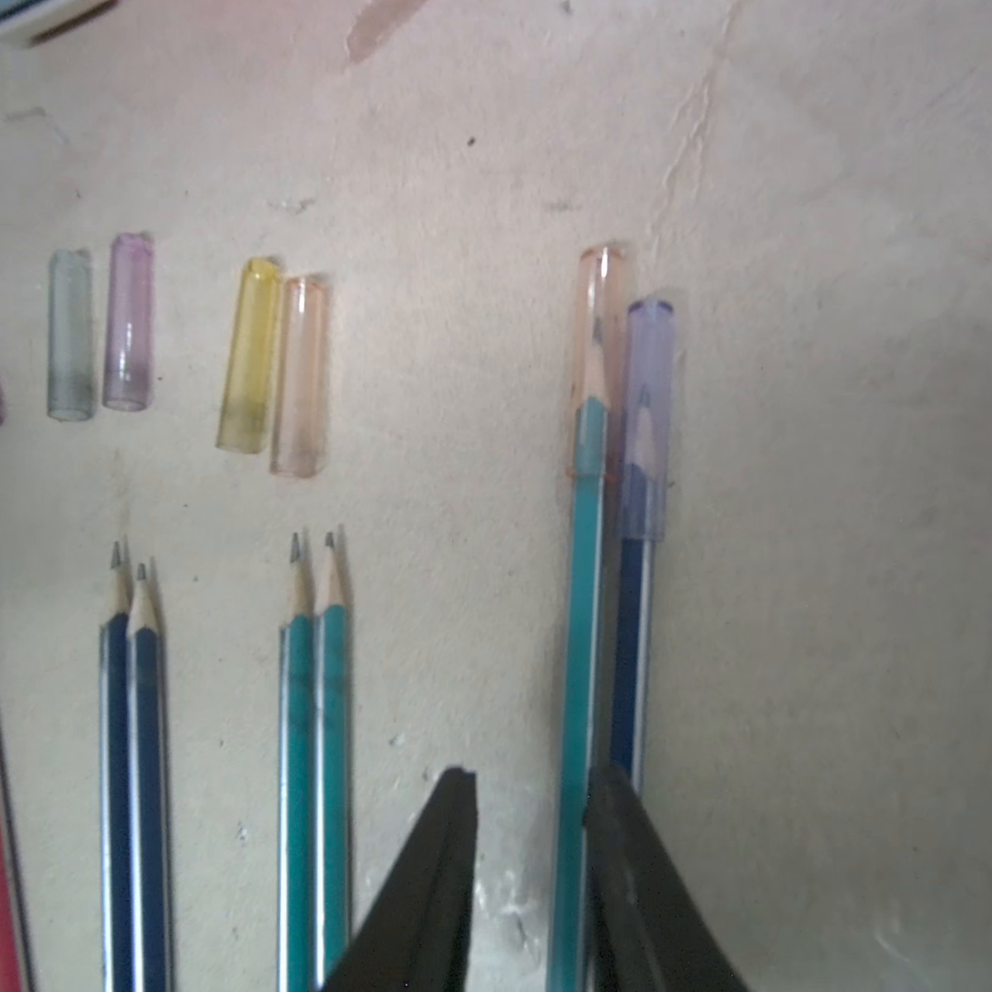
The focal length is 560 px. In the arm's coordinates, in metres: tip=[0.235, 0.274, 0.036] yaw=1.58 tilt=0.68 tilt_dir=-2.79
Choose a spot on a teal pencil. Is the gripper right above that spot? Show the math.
Teal pencil: pixel (584, 603)
Going straight down, the gripper lands at: (562, 772)
Error right in the picture ≈ 0.005 m
Error up in the picture ≈ 0.032 m
Picture right, in the arm's axes = (cos(yaw), sin(yaw)) = (cos(1.58), sin(1.58)) = (-0.009, 1.000)
Picture up, in the arm's axes = (-sin(yaw), cos(yaw)) = (-1.000, -0.009)
Move = error right * picture right + error up * picture up = 0.005 * (-0.009, 1.000) + 0.032 * (-1.000, -0.009) = (-0.032, 0.005) m
New position = tip + move = (0.235, 0.274) + (-0.032, 0.005) = (0.203, 0.279) m
Distance to move = sqrt((-0.032)^2 + 0.005^2) = 0.032 m
Lined up (within 0.02 m)? 0.032 >= 0.02, so no
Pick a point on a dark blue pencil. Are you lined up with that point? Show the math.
Dark blue pencil: pixel (633, 652)
Going straight down, the gripper lands at: (562, 772)
Error right in the picture ≈ 0.014 m
Error up in the picture ≈ 0.023 m
Picture right, in the arm's axes = (cos(yaw), sin(yaw)) = (cos(1.58), sin(1.58)) = (-0.009, 1.000)
Picture up, in the arm's axes = (-sin(yaw), cos(yaw)) = (-1.000, -0.009)
Move = error right * picture right + error up * picture up = 0.014 * (-0.009, 1.000) + 0.023 * (-1.000, -0.009) = (-0.023, 0.014) m
New position = tip + move = (0.235, 0.274) + (-0.023, 0.014) = (0.212, 0.288) m
Distance to move = sqrt((-0.023)^2 + 0.014^2) = 0.027 m
Lined up (within 0.02 m)? 0.027 >= 0.02, so no
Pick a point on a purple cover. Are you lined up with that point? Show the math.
Purple cover: pixel (650, 413)
Going straight down, the gripper lands at: (562, 772)
Error right in the picture ≈ 0.020 m
Error up in the picture ≈ 0.070 m
Picture right, in the arm's axes = (cos(yaw), sin(yaw)) = (cos(1.58), sin(1.58)) = (-0.009, 1.000)
Picture up, in the arm's axes = (-sin(yaw), cos(yaw)) = (-1.000, -0.009)
Move = error right * picture right + error up * picture up = 0.020 * (-0.009, 1.000) + 0.070 * (-1.000, -0.009) = (-0.070, 0.019) m
New position = tip + move = (0.235, 0.274) + (-0.070, 0.019) = (0.165, 0.293) m
Distance to move = sqrt((-0.070)^2 + 0.019^2) = 0.073 m
Lined up (within 0.02 m)? 0.073 >= 0.02, so no
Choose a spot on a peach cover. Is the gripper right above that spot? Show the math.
Peach cover: pixel (601, 343)
Going straight down, the gripper lands at: (562, 772)
Error right in the picture ≈ 0.009 m
Error up in the picture ≈ 0.087 m
Picture right, in the arm's axes = (cos(yaw), sin(yaw)) = (cos(1.58), sin(1.58)) = (-0.009, 1.000)
Picture up, in the arm's axes = (-sin(yaw), cos(yaw)) = (-1.000, -0.009)
Move = error right * picture right + error up * picture up = 0.009 * (-0.009, 1.000) + 0.087 * (-1.000, -0.009) = (-0.087, 0.008) m
New position = tip + move = (0.235, 0.274) + (-0.087, 0.008) = (0.148, 0.282) m
Distance to move = sqrt((-0.087)^2 + 0.008^2) = 0.087 m
Lined up (within 0.02 m)? 0.087 >= 0.02, so no
